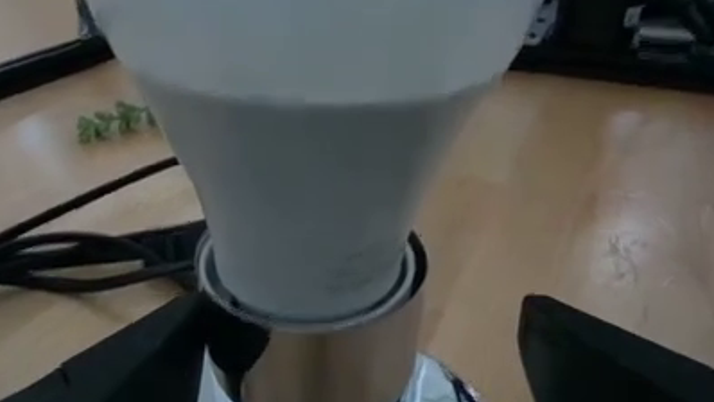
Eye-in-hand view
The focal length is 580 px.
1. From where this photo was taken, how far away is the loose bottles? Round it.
No loose bottles in view, so I can't say.
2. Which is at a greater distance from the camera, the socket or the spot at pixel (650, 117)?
I think the spot at pixel (650, 117).
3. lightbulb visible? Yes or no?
yes
